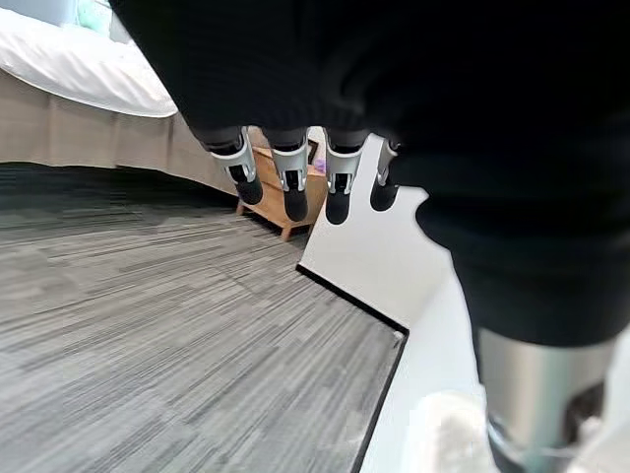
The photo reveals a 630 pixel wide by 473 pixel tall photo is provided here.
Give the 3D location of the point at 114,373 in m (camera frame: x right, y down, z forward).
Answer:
(-0.433, 0.249, 0.647)

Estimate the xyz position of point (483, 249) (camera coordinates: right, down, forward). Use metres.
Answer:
(0.030, -0.001, 0.056)

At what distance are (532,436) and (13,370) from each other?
821 millimetres

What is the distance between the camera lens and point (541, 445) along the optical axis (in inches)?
2.76

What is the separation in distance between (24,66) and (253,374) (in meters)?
1.08

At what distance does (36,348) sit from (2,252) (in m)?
0.36

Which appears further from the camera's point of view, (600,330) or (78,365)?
(78,365)

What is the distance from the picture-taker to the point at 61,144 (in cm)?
102.7

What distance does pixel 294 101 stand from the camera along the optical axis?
70 millimetres

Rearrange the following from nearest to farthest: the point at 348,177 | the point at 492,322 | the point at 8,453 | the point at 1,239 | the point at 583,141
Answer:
the point at 583,141 < the point at 492,322 < the point at 348,177 < the point at 8,453 < the point at 1,239

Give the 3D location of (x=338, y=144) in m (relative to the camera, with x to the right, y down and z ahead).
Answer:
(0.008, -0.050, 0.139)

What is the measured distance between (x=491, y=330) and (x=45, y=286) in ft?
3.28

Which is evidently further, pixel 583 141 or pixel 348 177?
pixel 348 177

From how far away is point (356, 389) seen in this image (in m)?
0.89

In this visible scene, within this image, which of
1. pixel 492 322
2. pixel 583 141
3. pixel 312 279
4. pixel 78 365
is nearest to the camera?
pixel 583 141

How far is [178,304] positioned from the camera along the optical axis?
885mm

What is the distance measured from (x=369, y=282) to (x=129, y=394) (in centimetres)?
97.3

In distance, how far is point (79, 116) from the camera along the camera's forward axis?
1.03 m

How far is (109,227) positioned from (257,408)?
2.593ft

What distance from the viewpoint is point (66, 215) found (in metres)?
1.00

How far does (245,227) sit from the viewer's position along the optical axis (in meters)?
1.41

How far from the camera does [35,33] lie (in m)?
0.85
